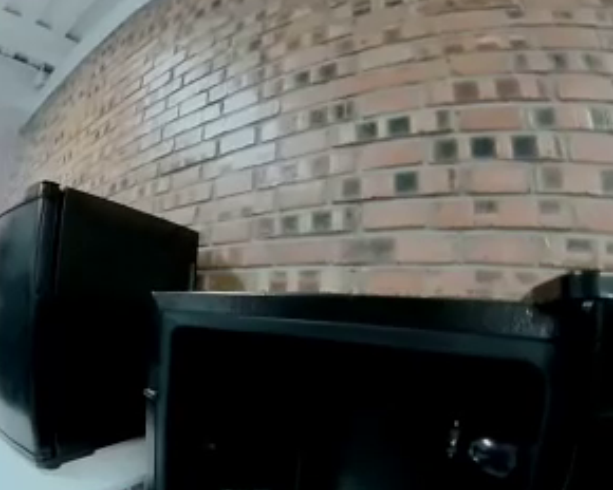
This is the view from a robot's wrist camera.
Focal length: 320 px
The estimated depth of the open fridge at pixel (379, 423) from the camera is 43.2 cm.
Between the surface at (421, 246) and the surface at (307, 298), the one more in the foreground is the surface at (307, 298).
Of the surface at (104, 123) and the surface at (455, 161), the camera is farther from the surface at (104, 123).
A straight line from the open fridge at pixel (379, 423) to the surface at (455, 161) would be 44.8 cm long.
Of the surface at (400, 260) and the surface at (256, 110), the one sitting further away is the surface at (256, 110).
The depth of the surface at (77, 165) is 121.9 cm.
The surface at (104, 123) and the surface at (400, 260) are 125.1 cm apart.
